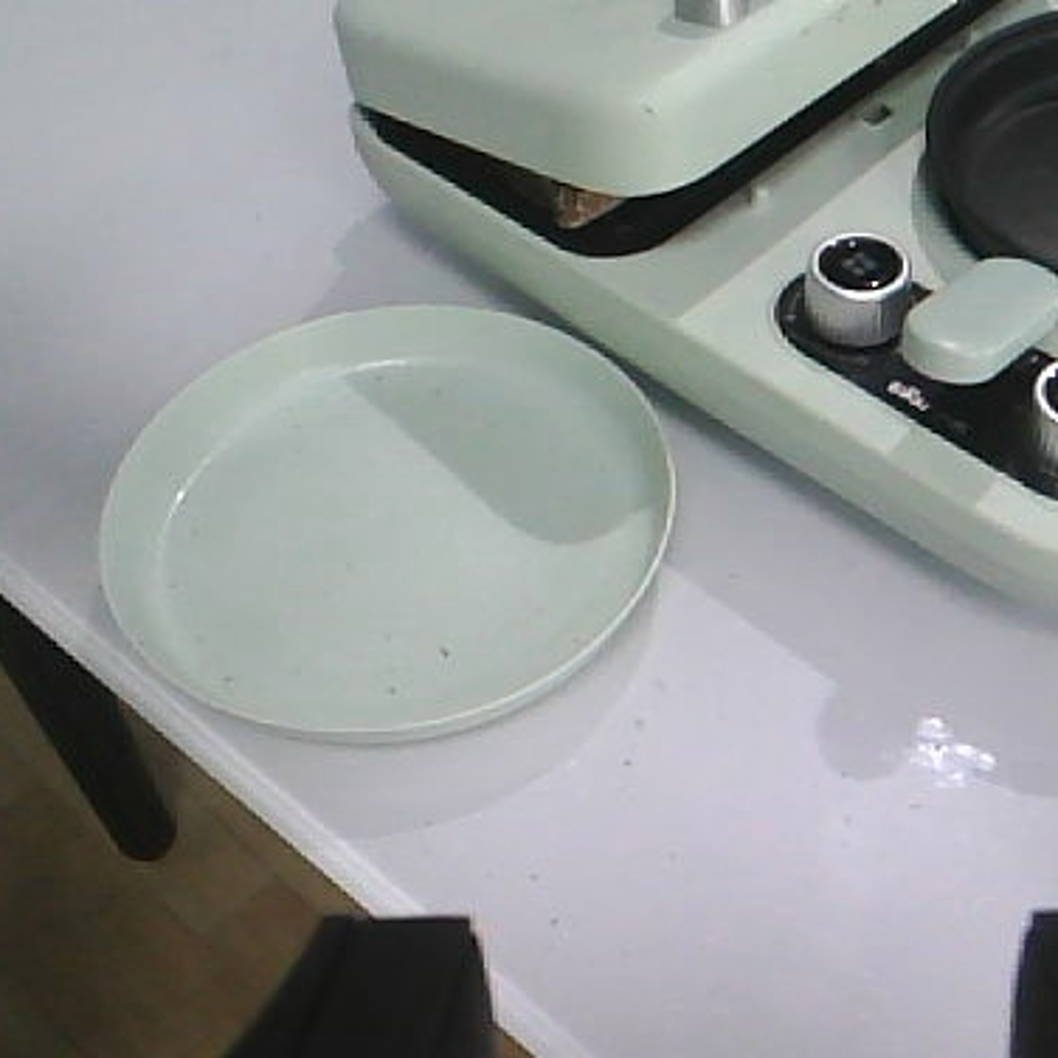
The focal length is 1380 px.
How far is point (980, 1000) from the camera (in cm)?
37.9
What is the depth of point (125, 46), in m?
0.648
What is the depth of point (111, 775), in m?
1.198
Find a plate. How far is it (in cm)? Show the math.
Position in the image: (386, 521)
Edge pixels: (102, 524), (668, 524)
Size in pixels = 668 - 102 = 566 px
Real size: about 18.3 cm
Distance = focal length * real size / size in pixels = 1380 * 18.3 / 566 = 44.6 cm
